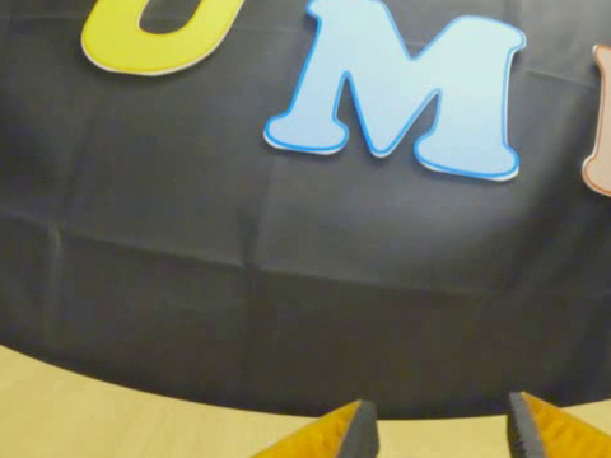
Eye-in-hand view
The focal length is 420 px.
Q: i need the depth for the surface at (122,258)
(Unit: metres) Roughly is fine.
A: around 0.64 metres
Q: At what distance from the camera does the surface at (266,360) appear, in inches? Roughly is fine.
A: around 25 inches
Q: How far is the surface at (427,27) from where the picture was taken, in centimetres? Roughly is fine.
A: around 67 centimetres
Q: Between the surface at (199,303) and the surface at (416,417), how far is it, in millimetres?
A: around 440 millimetres
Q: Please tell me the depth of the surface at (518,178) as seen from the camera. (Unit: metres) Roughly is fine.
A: around 0.67 metres
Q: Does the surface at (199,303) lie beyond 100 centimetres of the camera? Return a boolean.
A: false
